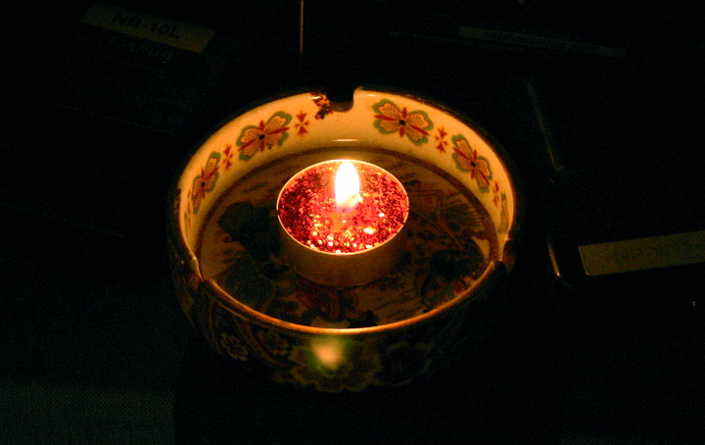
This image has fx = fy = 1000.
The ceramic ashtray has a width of 10.2 centimeters.
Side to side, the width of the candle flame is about 0.7 centimeters.
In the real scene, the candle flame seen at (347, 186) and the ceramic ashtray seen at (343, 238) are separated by 1.5 centimeters, point to point.
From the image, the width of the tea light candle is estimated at 3.8 centimeters.
